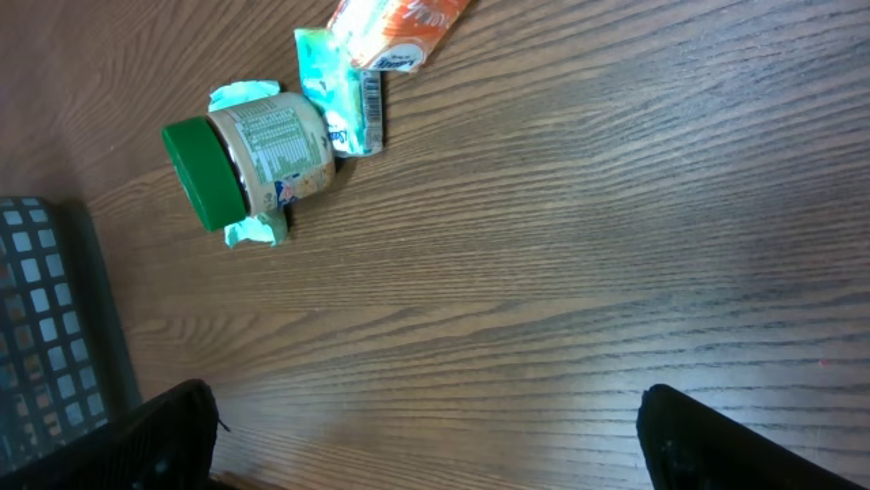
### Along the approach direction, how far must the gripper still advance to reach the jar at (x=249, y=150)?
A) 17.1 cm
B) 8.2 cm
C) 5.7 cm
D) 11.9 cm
A)

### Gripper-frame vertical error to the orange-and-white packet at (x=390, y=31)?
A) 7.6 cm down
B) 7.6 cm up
B)

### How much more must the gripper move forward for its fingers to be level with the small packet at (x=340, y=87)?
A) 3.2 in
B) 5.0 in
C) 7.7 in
C)

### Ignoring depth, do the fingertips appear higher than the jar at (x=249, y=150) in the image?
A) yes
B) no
B)

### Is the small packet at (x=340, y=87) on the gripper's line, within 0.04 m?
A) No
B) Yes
A)

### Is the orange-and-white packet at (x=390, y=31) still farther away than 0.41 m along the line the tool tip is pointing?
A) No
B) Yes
A)

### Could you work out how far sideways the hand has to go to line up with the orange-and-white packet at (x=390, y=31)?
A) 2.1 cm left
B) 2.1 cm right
A)

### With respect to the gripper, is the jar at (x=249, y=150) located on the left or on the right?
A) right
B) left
B)

